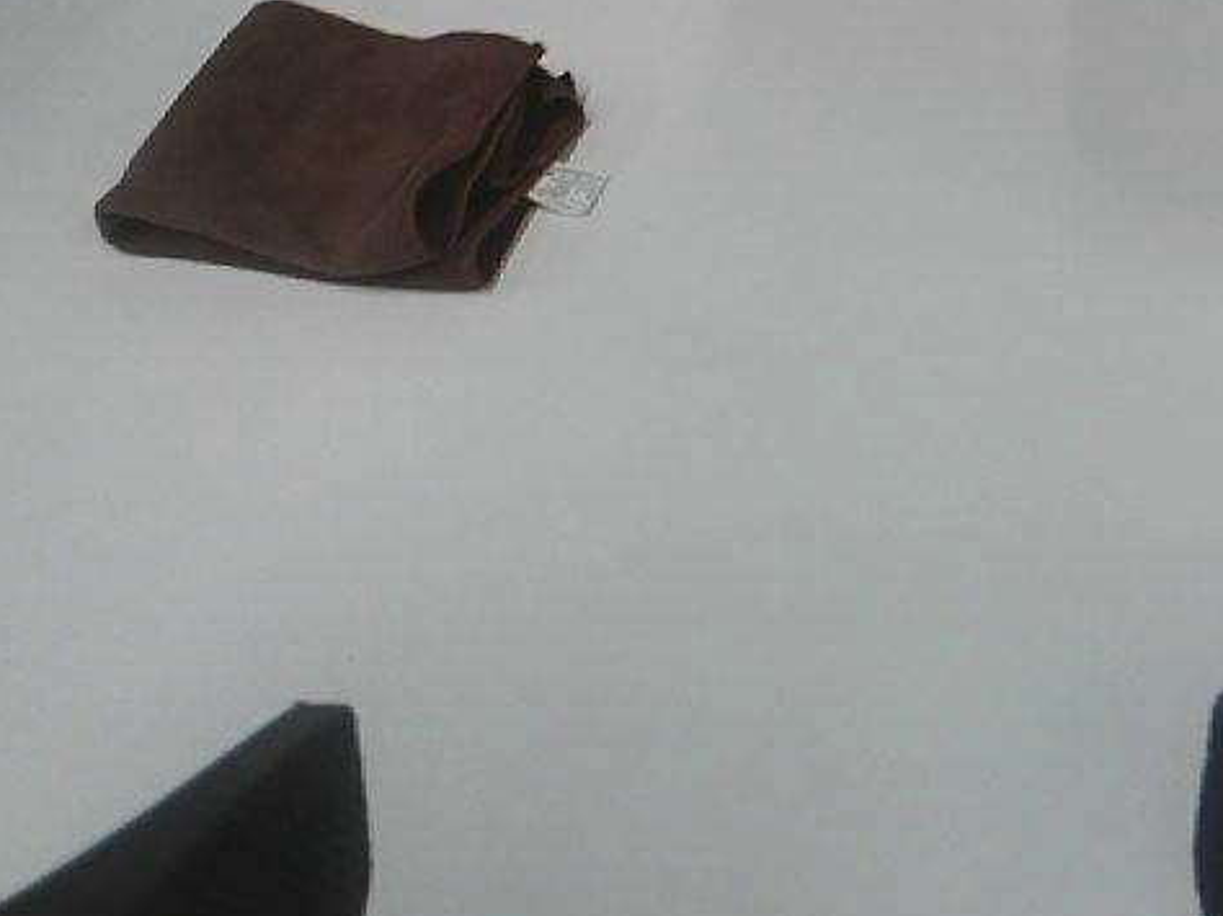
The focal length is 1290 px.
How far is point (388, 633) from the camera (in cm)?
40.2
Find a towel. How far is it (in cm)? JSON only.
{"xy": [344, 140], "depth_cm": 53.1}
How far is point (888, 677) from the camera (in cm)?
37.9
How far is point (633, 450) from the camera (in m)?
0.44
